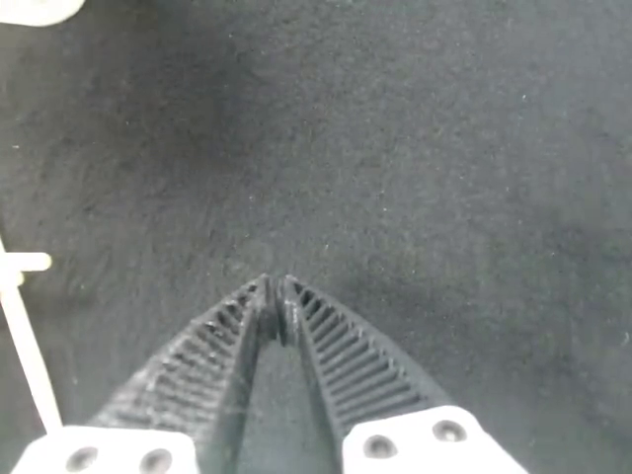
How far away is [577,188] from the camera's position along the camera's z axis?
18.4 cm

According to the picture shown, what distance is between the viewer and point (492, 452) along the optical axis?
7.4cm

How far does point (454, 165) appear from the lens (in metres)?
0.185

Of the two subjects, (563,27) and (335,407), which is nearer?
(335,407)

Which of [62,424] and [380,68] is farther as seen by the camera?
[380,68]

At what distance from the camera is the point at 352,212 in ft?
0.578

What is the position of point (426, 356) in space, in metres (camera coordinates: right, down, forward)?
(0.041, 0.045, 0.161)

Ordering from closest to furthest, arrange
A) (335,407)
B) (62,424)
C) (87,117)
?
(335,407) → (62,424) → (87,117)

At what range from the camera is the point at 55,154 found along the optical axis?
0.177 meters

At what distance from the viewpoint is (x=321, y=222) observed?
0.572 ft

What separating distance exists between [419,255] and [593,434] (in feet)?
0.279

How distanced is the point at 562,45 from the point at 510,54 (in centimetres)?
2.6

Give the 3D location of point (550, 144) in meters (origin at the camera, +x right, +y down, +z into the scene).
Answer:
(0.101, -0.036, 0.190)

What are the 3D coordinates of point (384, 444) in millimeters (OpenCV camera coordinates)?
(13, 37, 77)

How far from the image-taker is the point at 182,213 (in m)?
0.172

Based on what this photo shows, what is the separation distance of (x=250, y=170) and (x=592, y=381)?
14.9 cm

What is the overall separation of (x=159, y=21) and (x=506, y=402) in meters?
0.209

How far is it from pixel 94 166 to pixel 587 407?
20.3 cm

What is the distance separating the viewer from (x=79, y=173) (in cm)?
17.5

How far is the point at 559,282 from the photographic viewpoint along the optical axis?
172 millimetres

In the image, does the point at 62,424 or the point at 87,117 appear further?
the point at 87,117

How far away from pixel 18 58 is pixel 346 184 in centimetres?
14.9

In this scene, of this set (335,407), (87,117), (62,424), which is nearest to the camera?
(335,407)
